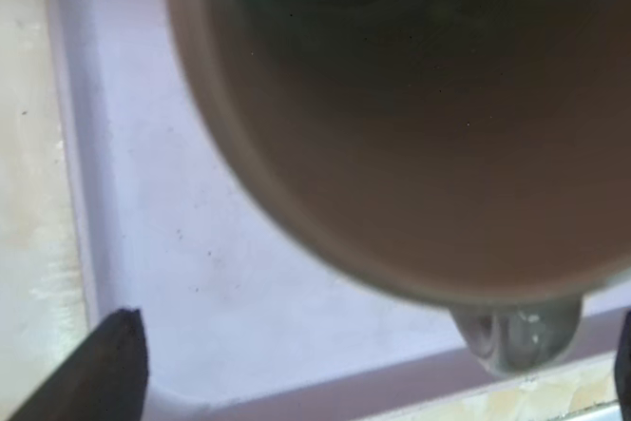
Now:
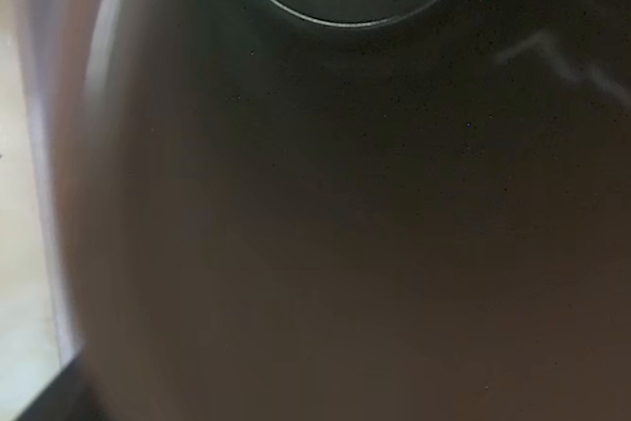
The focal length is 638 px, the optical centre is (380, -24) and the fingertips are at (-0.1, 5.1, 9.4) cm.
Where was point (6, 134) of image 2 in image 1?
[30, 92]
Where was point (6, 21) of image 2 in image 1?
out of view
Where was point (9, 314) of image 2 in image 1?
[33, 264]
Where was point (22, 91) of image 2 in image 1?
[47, 48]
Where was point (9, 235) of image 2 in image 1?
[33, 187]
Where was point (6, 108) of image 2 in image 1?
[30, 68]
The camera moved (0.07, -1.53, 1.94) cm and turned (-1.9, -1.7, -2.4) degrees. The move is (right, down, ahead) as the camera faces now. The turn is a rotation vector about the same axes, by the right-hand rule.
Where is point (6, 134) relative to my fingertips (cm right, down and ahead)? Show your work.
In image 1: (30, 92)
Lens distortion: small
With the camera's turn undone = (30, 92) rotated by (1.9, 1.7, 2.4) degrees = (52, 55)
Disparity in y = 55 - 134 = -79 px
Pixels from centre = 55 - (-24) = 79 px
Depth = (focal length · move down - pixels from centre · move ahead) / disparity = (638 · (-1.53) - 79 · 1.94) / (-79) = (-976.14 - 153.26) / (-79) = -1129.4 / (-79) = 14.3 cm
Right of the camera ≈ -8.4 cm
Down from the camera ≈ 3.3 cm
From the fingertips = (right, down, depth) - fingertips = (-8.4, 3.3, 14.3) - (-0.1, 5.1, 9.4) = (-8.3, -1.8, 4.9) cm
Between the fingers? no
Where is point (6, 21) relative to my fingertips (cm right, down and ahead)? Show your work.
In image 1: out of view, so can't triangulate
Depth ≈ 14.0 cm
Right of the camera = (x - centre x) · depth / focal length = (6 - 380) · 14.0 / 638 = -8.2 cm
Down from the camera = (y - centre y) · depth / focal length = (21 - (-24)) · 14.0 / 638 = 1.0 cm
From the fingertips = (right, down, depth) - fingertips = (-8.2, 1.0, 14.0) - (-0.1, 5.1, 9.4) = (-8.1, -4.1, 4.6) cm
Between the fingers? no
